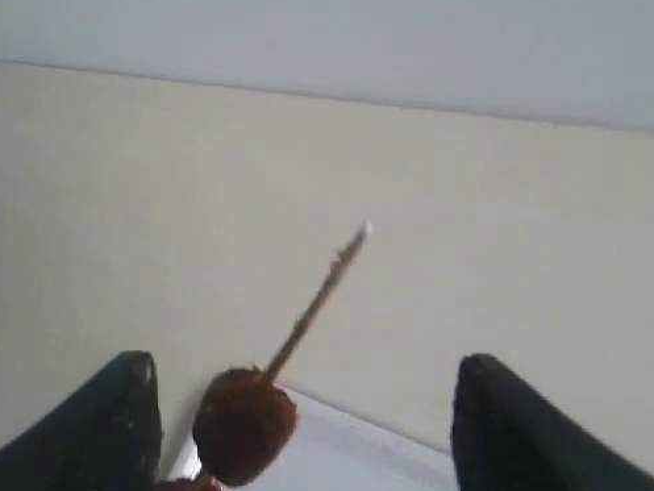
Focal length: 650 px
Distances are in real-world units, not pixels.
[request] Pixel (574, 335) to pixel (111, 315), how far? Answer in a sentence.
[reply] They're about 10.2 in apart.
[request] depth of pixel (574, 335)
Answer in a sentence.
[reply] It's about 11.7 in away.
[request] how much farther is pixel (212, 55) compared to pixel (259, 369)
Tell me briefly.
[reply] By about 3.1 in.
[request] Give me the direct distance from pixel (134, 198) to pixel (212, 55). Tell me briefly.
[reply] Straight line: 4.2 in.
[request] Would you say pixel (111, 315) lies more than 40 in from where the camera is? Return a boolean.
[reply] False
[request] Check whether the distance from the camera to pixel (407, 290) is below 30 in. Return a boolean.
[reply] True
[request] Does pixel (250, 232) fall at a range of less than 34 in from the camera? Return a boolean.
[reply] True
